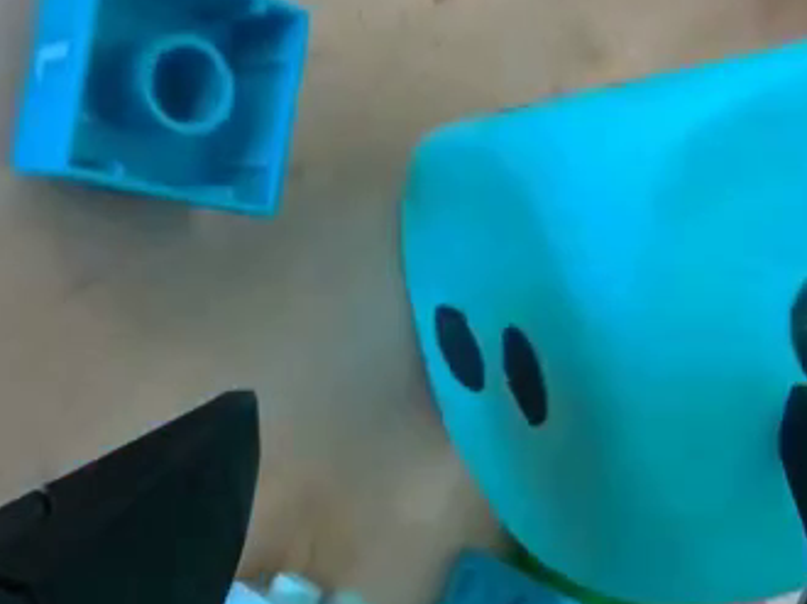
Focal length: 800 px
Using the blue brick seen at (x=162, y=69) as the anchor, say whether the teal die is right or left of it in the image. Right.
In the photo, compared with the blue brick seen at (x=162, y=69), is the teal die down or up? Down.
